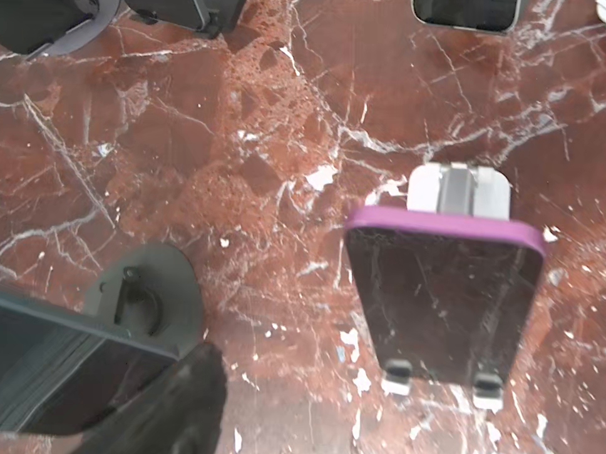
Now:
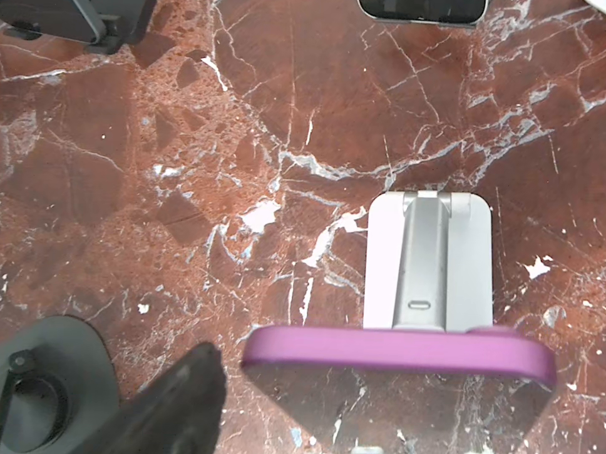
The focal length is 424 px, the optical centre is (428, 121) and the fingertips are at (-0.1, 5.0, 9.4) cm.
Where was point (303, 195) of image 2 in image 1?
[356, 163]
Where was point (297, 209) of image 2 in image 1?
[351, 173]
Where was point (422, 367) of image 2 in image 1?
[460, 236]
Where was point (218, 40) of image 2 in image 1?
[294, 34]
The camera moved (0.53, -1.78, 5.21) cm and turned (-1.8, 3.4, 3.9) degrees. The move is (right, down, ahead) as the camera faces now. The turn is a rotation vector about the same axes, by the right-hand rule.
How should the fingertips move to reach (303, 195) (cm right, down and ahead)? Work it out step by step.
Match in image 1: (356, 163)
Lens distortion: small
Corrected for the turn = (356, 163) rotated by (1.8, -3.4, -3.9) degrees = (333, 156)
Shift in y = 156 - 195 = -39 px
Pixels from centre = 156 - 121 = 35 px
Depth = (focal length * move down - pixels from centre * move ahead) / shift = (424 * (-1.78) - 35 * 5.21) / (-39) = (-754.72 - 182.35) / (-39) = -937.07 / (-39) = 24.0 cm
Right of the camera: about -7.1 cm
Down from the camera: about 3.9 cm
From the fingertips = (right, down, depth) - fingertips = (-7.1, 3.9, 24.0) - (-0.1, 5.0, 9.4) = (-7.0, -1.1, 14.6) cm
Between the fingers? no
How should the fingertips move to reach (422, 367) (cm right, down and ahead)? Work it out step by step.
Match in image 1: (460, 236)
Lens distortion: small
Corrected for the turn = (460, 236) rotated by (1.8, -3.4, -3.9) degrees = (442, 220)
Shift in y = 220 - 367 = -147 px
Pixels from centre = 220 - 121 = 99 px
Depth = (focal length * move down - pixels from centre * move ahead) / shift = (424 * (-1.78) - 99 * 5.21) / (-147) = (-754.72 - 515.79) / (-147) = -1270.51 / (-147) = 8.6 cm
Right of the camera: about -0.1 cm
Down from the camera: about 4.7 cm
From the fingertips = (right, down, depth) - fingertips = (-0.1, 4.7, 8.6) - (-0.1, 5.0, 9.4) = (0.0, -0.3, -0.8) cm
Between the fingers? yes
